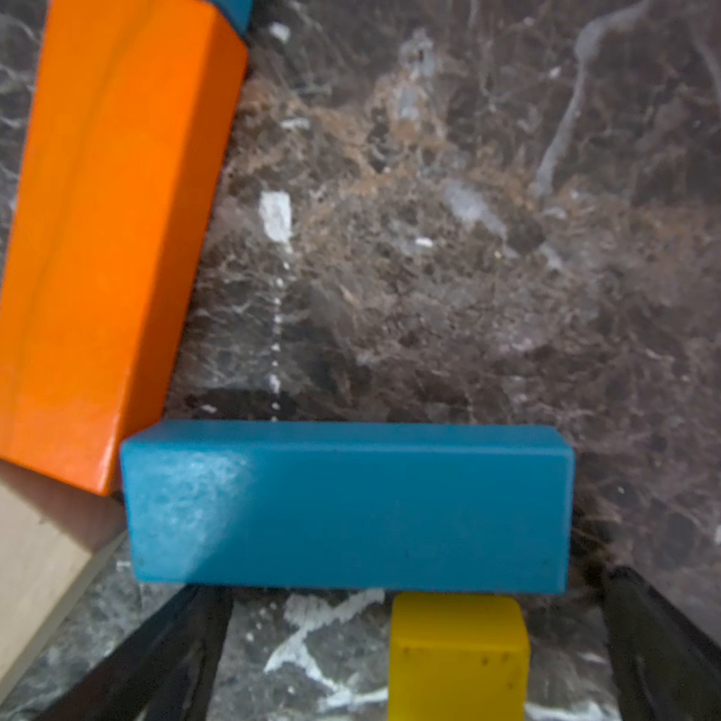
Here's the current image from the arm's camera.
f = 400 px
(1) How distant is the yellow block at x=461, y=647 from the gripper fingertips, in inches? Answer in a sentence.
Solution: The distance from the fingertips to the yellow block at x=461, y=647 is 0.6 in.
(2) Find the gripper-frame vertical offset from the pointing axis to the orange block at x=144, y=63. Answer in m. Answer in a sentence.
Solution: The up/down move of the end effector in its own frame that lines it up with the orange block at x=144, y=63 is 0.100 m up.
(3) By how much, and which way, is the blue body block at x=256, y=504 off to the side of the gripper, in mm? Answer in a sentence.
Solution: The lateral move that lines the hand up with the blue body block at x=256, y=504 is 31 mm left.
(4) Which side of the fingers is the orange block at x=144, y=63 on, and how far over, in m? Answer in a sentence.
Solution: The lateral offset of the orange block at x=144, y=63 from the gripper fingertips is 0.047 m left.
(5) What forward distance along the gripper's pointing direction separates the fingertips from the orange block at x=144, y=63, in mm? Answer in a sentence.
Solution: Depth-wise, along the approach, the orange block at x=144, y=63 lies in front of the fingers by 21 mm.
